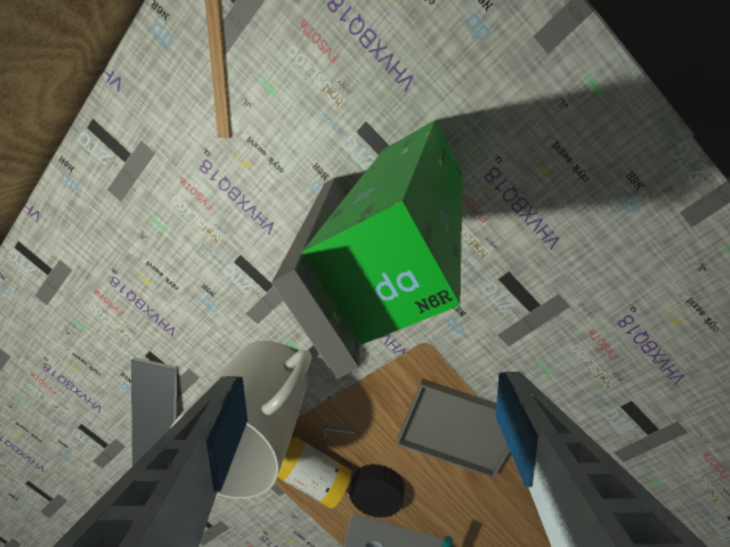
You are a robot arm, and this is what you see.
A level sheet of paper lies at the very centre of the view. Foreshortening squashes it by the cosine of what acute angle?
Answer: 27°
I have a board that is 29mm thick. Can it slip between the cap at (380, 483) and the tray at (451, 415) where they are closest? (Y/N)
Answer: Y
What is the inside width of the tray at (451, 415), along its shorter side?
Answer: 76mm
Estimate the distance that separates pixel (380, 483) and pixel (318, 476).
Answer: 64mm
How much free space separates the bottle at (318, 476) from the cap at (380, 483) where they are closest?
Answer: 7mm
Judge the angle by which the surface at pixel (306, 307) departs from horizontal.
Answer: 12°
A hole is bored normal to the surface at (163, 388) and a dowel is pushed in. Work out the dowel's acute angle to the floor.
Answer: 81°
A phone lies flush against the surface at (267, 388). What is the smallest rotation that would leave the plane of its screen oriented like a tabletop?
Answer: 85°
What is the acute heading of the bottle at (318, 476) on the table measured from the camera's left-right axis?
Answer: 32°
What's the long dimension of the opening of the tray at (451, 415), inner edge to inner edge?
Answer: 97mm
